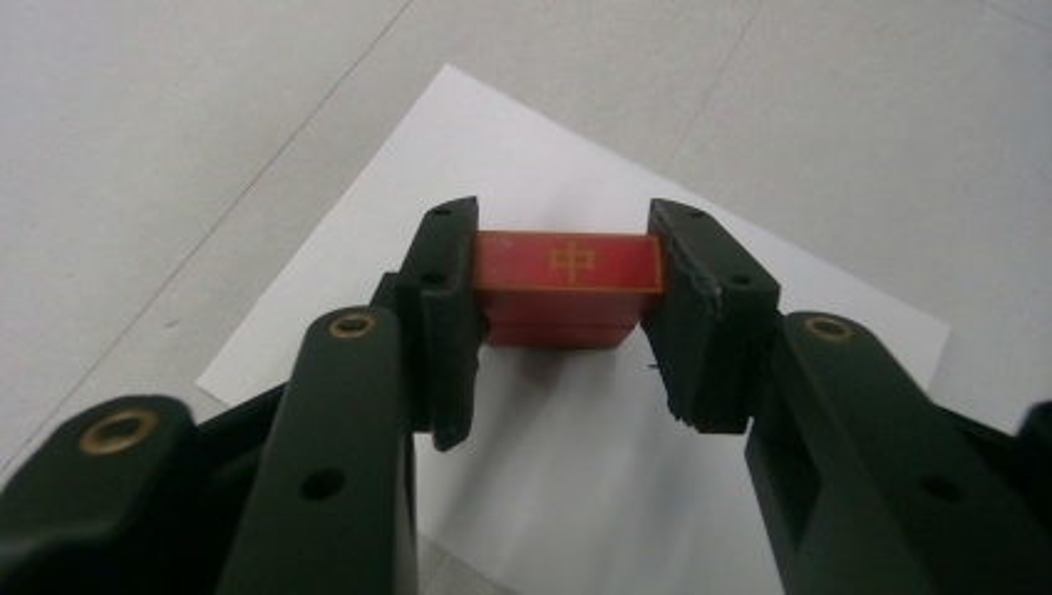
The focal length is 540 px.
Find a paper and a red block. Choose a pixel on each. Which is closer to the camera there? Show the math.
Paper: at (586, 502), depth ≈ 11.8 cm
Red block: at (566, 286), depth ≈ 8.3 cm
Depths: 8.3 < 11.8
Answer: red block
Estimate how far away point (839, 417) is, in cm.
6.1
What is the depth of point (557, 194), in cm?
14.2
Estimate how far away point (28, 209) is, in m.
0.138
